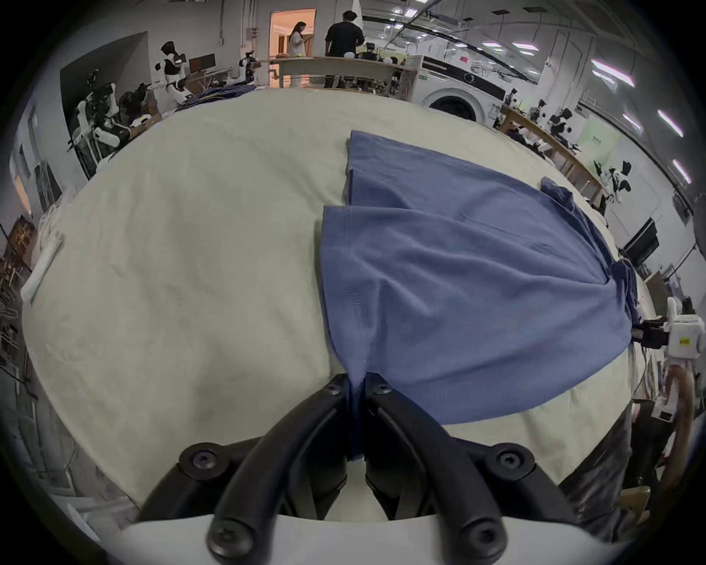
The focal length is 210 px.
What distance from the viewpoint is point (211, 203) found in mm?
159

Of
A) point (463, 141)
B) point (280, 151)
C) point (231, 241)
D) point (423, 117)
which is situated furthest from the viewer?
point (423, 117)

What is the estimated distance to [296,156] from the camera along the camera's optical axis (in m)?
0.21

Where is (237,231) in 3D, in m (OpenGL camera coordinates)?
(-0.096, 0.043, -0.153)

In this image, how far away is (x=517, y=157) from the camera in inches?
17.62

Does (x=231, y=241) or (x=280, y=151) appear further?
(x=280, y=151)

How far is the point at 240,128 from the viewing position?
0.856 ft

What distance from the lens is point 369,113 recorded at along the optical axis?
1.215 feet

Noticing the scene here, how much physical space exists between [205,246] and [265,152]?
15.0cm

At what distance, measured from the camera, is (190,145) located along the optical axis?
0.741 feet

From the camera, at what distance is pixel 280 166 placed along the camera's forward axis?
0.20 meters

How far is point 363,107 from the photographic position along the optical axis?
40.9 centimetres

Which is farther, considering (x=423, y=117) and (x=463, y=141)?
(x=423, y=117)

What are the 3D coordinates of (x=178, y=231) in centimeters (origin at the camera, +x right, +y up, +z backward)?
(-15.6, 4.6, -14.0)

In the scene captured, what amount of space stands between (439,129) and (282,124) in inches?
14.34

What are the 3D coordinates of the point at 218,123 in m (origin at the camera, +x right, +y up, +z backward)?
(-0.273, 0.325, -0.283)

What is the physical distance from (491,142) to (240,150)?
68.5cm

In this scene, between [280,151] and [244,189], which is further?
[280,151]

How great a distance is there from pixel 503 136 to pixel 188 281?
1.13 meters

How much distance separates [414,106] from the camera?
0.56 m

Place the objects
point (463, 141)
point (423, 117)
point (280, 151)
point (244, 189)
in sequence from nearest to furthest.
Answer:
point (244, 189), point (280, 151), point (463, 141), point (423, 117)

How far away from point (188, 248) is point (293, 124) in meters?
0.28

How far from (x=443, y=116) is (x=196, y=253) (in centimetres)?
81.5
